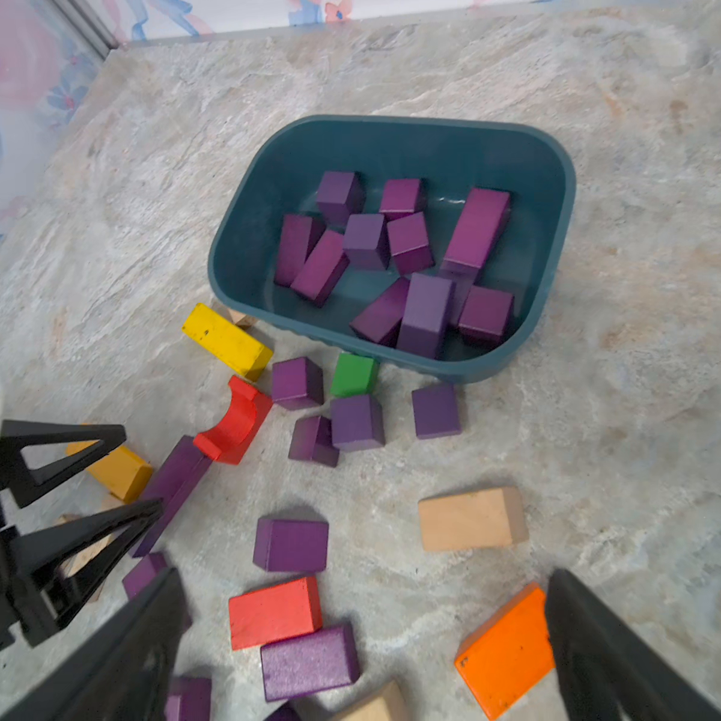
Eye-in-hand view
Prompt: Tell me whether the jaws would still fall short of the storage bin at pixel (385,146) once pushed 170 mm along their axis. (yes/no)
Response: Yes

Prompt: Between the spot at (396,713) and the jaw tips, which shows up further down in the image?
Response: The spot at (396,713) is further down in the image.

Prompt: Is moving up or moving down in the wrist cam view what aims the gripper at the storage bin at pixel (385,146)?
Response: Going by the hand-eye camera, the hand must shift toward the storage bin at pixel (385,146) up.

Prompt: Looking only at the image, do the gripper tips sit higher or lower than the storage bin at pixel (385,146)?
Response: In the image, the gripper tips appear lower than the storage bin at pixel (385,146).

